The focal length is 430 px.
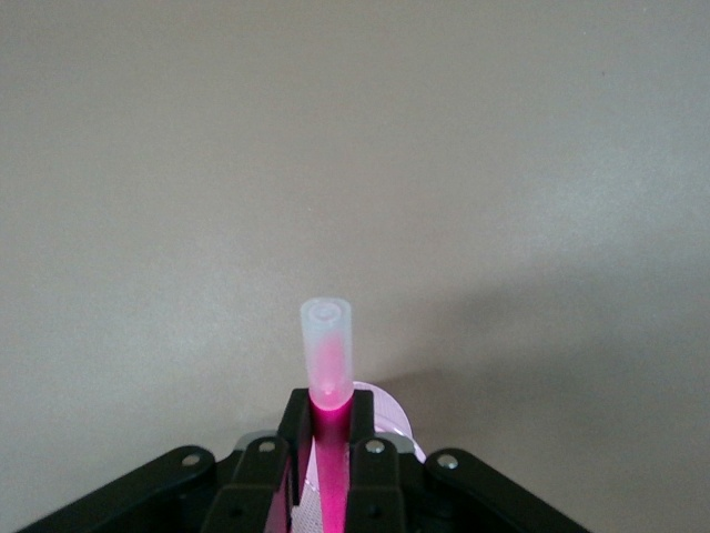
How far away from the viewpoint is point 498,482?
0.336 feet

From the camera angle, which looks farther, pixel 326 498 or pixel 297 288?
pixel 297 288

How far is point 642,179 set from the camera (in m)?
0.30

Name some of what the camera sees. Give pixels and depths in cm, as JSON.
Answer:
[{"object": "pink marker", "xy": [328, 360], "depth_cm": 13.3}]

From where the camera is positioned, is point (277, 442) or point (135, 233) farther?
point (135, 233)

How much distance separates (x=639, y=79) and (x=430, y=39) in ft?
0.51

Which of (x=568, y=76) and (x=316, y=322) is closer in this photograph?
(x=316, y=322)

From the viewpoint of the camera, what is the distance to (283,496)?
107 millimetres

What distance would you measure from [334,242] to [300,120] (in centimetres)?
9.5

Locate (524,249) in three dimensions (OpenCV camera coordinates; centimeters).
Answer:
(11.7, -1.6, 30.3)

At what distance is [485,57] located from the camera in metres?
0.32

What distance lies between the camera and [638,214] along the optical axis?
0.30m

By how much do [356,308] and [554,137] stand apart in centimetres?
18.8

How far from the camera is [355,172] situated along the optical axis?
1.024 feet

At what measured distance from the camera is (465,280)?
30.3 centimetres

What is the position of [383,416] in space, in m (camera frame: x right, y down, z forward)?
(0.015, 0.090, 0.264)

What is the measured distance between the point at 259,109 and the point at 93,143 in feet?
0.42

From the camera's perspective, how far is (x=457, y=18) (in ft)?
1.04
